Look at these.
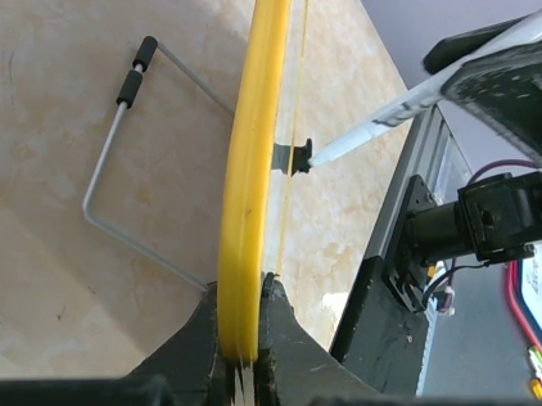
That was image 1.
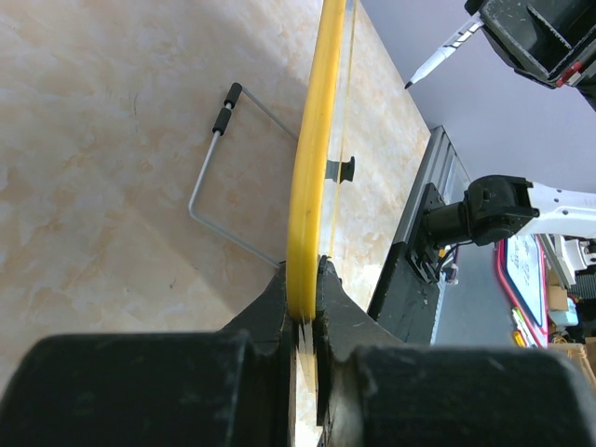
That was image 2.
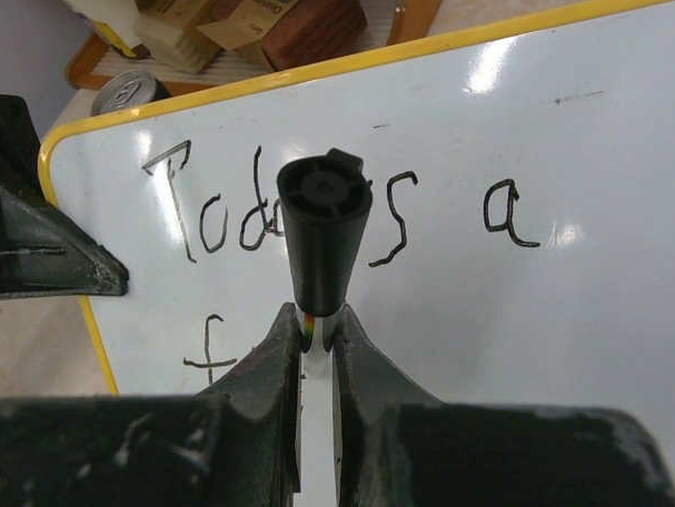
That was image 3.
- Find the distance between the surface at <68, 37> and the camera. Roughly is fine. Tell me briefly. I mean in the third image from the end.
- 30 centimetres.
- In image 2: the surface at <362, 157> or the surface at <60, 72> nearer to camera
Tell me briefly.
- The surface at <60, 72> is nearer the lens.
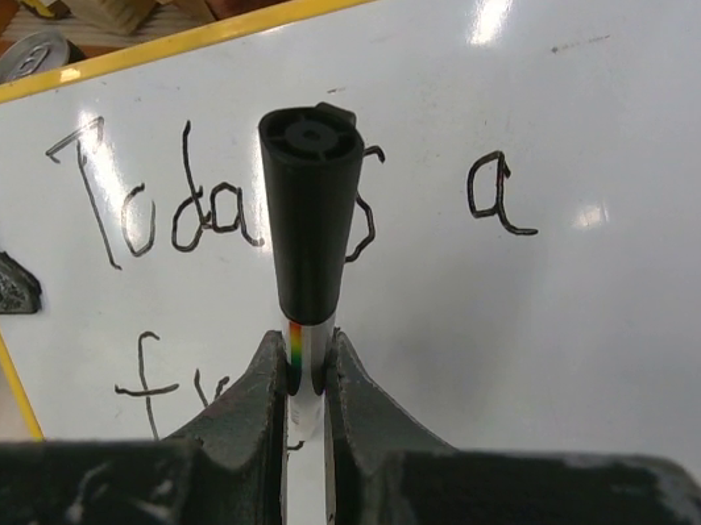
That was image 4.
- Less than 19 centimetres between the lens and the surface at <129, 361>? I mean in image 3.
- no
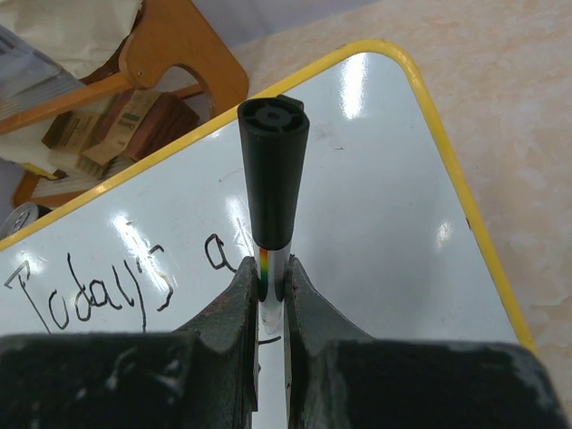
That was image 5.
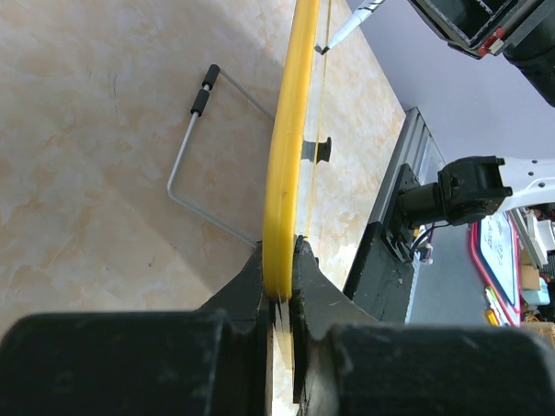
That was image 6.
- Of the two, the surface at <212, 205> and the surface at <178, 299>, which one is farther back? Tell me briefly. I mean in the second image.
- The surface at <212, 205>, it's more distant.
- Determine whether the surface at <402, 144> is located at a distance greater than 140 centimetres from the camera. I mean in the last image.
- no
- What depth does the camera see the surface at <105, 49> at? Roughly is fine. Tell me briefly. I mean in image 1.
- Roughly 32 centimetres from the viewpoint.
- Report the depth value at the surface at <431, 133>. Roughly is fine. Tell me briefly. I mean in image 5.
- Maybe 16 centimetres.
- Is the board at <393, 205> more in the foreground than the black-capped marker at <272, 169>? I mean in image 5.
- no
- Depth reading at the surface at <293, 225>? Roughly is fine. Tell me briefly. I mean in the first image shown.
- Roughly 43 centimetres.
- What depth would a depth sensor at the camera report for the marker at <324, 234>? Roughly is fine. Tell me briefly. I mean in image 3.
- The marker at <324, 234> sits about 7 centimetres away.
